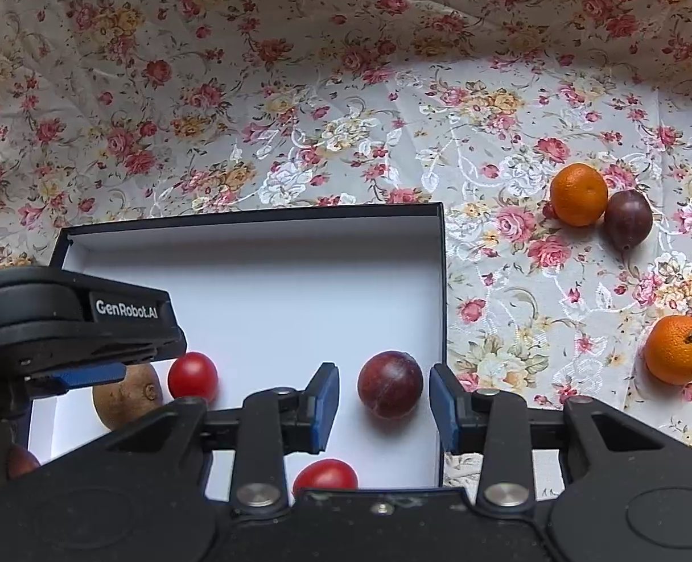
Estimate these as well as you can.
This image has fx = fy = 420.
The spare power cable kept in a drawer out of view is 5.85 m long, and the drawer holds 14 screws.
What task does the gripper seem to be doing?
It seems to be picking up or putting down a round, dark red fruit in the box.

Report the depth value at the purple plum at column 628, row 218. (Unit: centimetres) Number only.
21.7

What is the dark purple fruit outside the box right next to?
It is right next to an orange citrus fruit on the floral cloth.

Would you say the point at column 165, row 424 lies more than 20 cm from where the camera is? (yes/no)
No

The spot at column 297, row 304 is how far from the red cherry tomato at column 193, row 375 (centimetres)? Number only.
8.1

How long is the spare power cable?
The spare power cable is 5.85 m long.

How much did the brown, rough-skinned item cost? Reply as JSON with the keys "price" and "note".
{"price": null, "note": "The photo can't show what it cost."}

